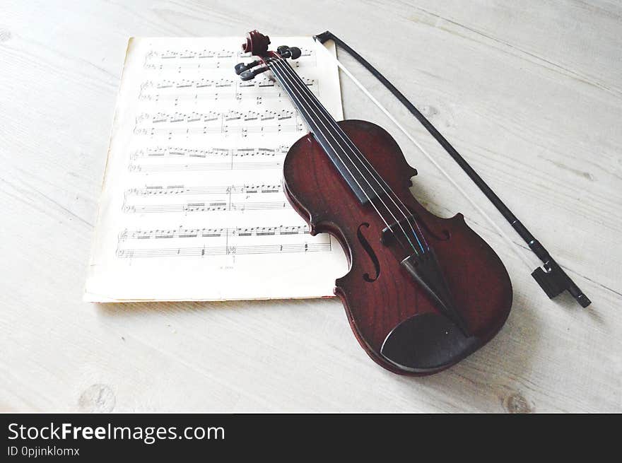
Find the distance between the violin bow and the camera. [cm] 75.5 centimetres
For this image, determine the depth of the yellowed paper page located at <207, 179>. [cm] 80.9 centimetres
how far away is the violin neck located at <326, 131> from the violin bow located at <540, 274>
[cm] 24.6 centimetres
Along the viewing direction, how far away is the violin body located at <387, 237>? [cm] 70.2 centimetres
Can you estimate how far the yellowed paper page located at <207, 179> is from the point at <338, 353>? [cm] 22.7 centimetres
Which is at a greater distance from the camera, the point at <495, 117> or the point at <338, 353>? the point at <495, 117>
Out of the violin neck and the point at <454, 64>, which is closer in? the violin neck
